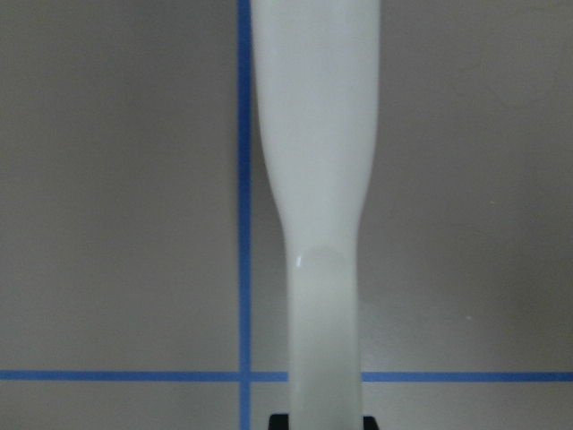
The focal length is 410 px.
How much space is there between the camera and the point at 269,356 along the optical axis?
14.33 inches

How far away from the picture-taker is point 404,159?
1.050ft

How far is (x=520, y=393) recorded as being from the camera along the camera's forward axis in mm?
371

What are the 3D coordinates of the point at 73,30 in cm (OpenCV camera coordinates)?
(-15.3, -13.2, 29.6)

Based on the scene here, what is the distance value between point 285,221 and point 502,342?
1.039 feet

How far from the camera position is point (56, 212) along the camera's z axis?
33.2 cm

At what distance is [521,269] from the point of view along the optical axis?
34.4 cm

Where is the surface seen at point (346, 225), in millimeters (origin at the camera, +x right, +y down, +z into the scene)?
(19, 4, 129)

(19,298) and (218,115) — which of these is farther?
(19,298)

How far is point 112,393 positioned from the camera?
0.371 metres

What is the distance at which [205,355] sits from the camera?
0.363 meters

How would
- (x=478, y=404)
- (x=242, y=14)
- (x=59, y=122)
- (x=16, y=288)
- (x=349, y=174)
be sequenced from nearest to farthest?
(x=349, y=174), (x=242, y=14), (x=59, y=122), (x=16, y=288), (x=478, y=404)

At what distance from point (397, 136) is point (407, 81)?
0.133ft

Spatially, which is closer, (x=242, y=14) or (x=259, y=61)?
(x=259, y=61)

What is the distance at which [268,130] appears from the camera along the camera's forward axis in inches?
5.20

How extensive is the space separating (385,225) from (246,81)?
155mm

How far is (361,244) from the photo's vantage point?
33.8cm

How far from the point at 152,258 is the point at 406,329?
0.732 ft

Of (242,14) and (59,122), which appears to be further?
(59,122)

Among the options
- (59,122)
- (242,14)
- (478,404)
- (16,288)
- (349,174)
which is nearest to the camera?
(349,174)

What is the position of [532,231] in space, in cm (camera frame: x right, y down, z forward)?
(19.8, 1.5, 33.5)

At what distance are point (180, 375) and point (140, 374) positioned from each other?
36 millimetres
